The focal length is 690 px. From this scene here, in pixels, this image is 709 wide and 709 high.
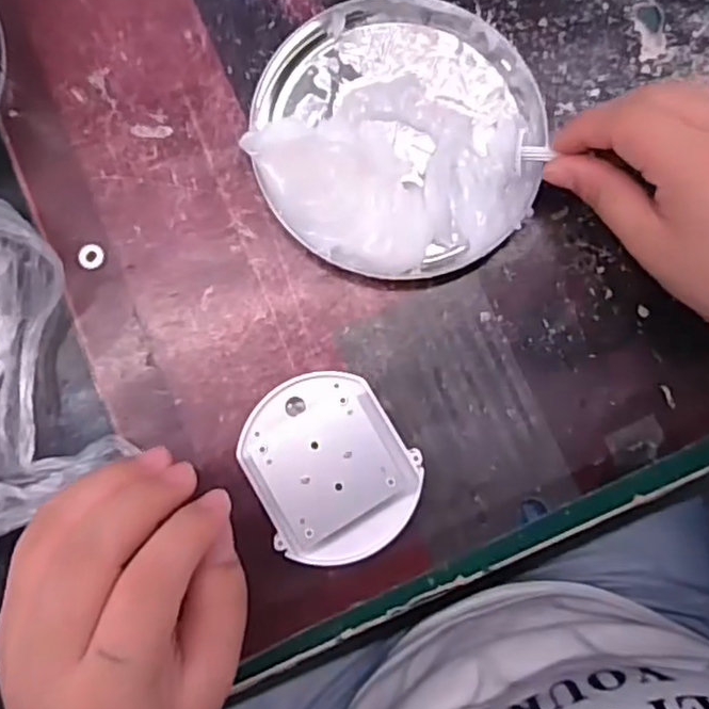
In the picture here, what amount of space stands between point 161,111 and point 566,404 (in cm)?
22.4

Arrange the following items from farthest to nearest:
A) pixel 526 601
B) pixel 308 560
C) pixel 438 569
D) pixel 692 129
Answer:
pixel 526 601, pixel 438 569, pixel 308 560, pixel 692 129

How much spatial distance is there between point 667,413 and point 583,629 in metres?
0.156

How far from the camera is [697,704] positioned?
272 mm

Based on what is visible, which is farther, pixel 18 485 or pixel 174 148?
pixel 174 148

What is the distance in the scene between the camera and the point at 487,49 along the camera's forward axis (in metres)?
0.304

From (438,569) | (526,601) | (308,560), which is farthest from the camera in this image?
(526,601)

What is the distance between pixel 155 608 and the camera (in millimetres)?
210

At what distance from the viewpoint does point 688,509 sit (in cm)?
50.4

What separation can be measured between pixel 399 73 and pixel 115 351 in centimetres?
17.9

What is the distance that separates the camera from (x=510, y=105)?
309 mm

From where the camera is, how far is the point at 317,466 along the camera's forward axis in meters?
0.255

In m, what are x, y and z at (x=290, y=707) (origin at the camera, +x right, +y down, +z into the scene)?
(-0.039, 0.214, 0.447)

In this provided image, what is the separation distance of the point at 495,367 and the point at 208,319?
0.416ft

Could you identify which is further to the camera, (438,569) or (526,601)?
(526,601)

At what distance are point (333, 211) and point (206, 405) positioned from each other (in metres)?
0.098

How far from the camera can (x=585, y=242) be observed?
30.7cm

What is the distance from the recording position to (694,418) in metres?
0.301

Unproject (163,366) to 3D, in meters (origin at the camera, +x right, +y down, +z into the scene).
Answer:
(-0.082, 0.004, 0.300)

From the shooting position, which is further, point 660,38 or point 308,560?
point 660,38

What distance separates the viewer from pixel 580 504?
298 mm

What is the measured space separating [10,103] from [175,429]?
16.5cm

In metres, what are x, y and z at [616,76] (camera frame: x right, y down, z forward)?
(0.124, -0.132, 0.314)
